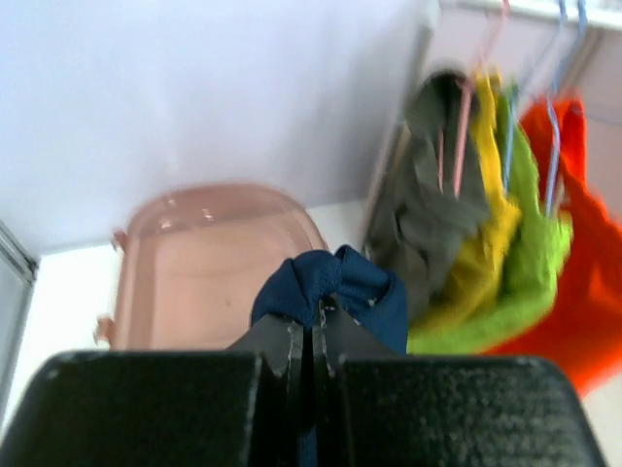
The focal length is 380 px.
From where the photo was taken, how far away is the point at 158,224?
27.69 inches

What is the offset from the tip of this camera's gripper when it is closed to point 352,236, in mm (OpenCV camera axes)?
(94, -4, 664)

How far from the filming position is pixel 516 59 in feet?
2.163

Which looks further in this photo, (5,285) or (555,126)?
(5,285)

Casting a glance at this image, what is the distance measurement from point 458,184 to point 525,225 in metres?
0.087

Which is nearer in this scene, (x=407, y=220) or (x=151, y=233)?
(x=407, y=220)

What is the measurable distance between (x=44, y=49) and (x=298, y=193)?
0.486m

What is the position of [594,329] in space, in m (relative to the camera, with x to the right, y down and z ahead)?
(0.319, 0.112, 0.409)

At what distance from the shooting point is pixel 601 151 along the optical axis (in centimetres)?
74.7

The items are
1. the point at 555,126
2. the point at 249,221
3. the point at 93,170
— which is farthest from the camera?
the point at 249,221

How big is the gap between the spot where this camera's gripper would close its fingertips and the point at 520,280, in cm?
30.9

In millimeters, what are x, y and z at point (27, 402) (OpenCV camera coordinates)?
(-23, 14, 30)

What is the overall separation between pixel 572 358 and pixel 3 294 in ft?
2.841

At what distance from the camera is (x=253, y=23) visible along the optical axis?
543 mm

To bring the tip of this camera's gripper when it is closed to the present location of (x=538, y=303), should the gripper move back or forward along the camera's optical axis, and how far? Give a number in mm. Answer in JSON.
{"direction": "forward", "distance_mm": 201}

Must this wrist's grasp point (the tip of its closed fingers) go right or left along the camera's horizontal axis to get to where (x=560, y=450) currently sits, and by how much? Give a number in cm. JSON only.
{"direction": "right", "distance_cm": 2.0}

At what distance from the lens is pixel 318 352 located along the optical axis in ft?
0.236

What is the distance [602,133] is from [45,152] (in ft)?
3.338

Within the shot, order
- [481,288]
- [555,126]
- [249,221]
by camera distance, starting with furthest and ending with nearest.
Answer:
[249,221] → [555,126] → [481,288]

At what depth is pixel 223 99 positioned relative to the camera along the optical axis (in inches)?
24.11

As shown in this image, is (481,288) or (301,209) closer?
(481,288)

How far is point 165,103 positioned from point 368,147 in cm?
40.8

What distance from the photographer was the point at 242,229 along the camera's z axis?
794 mm

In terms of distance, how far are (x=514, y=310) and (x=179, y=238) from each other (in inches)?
23.69

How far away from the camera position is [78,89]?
0.539 metres

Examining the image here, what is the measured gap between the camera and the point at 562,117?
484mm

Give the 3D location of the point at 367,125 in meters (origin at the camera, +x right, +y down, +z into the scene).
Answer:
(0.116, -0.212, 0.749)
